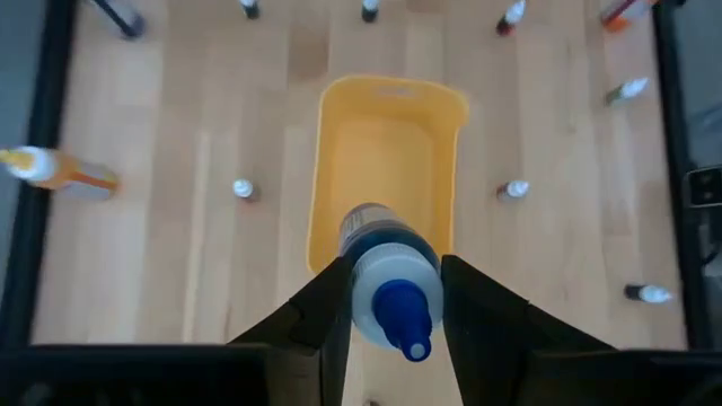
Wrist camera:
**Question:** What distance separates the spot at pixel (602, 139) from the camera in mm? Roughly is fine. Format: JSON
**Answer:** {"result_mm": 450}

**Question:** depth of the spot at pixel (230, 37)
(Unit: mm) Roughly is fine. Format: JSON
**Answer:** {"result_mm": 426}

**Question:** Distance from the spot at pixel (355, 34) to the spot at pixel (604, 32) in mm? Roughly is fine. Format: JSON
**Answer:** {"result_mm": 327}

**Question:** i need the depth for the spot at pixel (326, 193)
(Unit: mm) Roughly is fine. Format: JSON
**Answer:** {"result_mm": 398}

